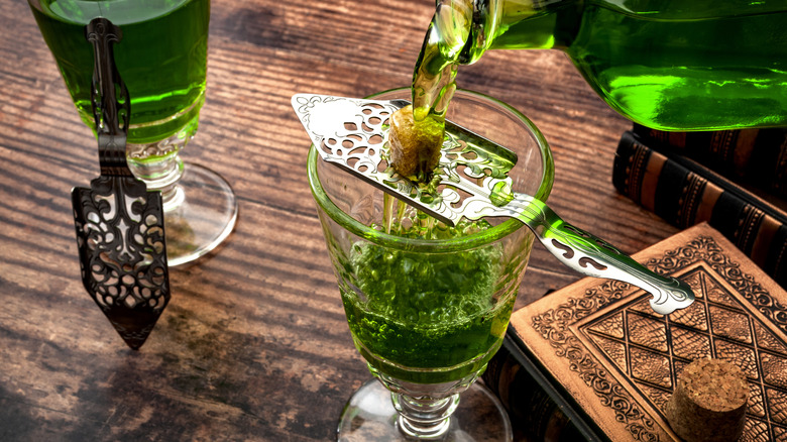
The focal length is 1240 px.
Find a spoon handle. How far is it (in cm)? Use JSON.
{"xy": [601, 258], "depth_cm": 42.7}
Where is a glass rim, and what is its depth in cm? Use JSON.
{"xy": [434, 243], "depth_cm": 42.9}
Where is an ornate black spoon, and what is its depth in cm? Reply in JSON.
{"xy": [120, 211], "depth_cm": 55.7}
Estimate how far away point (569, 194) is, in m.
0.642
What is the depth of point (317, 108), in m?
0.489
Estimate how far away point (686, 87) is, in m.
0.463
